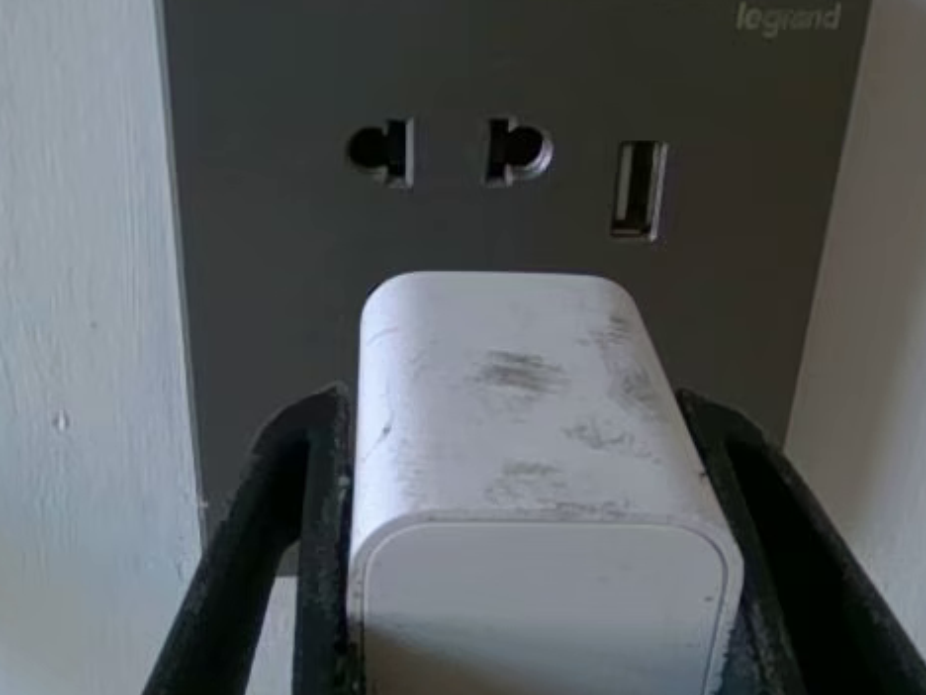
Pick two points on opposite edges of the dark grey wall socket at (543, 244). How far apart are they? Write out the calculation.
Actual size ≈ 8.9 cm
Edges: (181, 244), (822, 244)
Size in pixels = 822 - 181 = 641 px
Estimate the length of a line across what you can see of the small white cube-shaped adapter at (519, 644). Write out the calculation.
Actual size ≈ 2.9 cm
Edges: (359, 644), (725, 644)
Size in pixels = 725 - 359 = 366 px
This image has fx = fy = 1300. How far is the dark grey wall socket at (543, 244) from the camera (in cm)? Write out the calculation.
Distance from the camera = focal length · actual size / size in pixels = 1300 · 8.9 / 641 = 18.0 cm
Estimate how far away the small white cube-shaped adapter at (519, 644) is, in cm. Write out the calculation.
Distance from the camera = focal length · actual size / size in pixels = 1300 · 2.9 / 366 = 10.3 cm
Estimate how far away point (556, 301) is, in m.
0.13
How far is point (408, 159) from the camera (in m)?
0.17
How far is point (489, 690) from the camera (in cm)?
10.2
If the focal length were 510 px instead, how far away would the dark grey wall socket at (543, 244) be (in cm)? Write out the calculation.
Distance from the camera = focal length · actual size / size in pixels = 510 · 8.9 / 641 = 7.1 cm
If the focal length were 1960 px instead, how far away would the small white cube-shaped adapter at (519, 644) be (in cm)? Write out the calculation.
Distance from the camera = focal length · actual size / size in pixels = 1960 · 2.9 / 366 = 15.5 cm
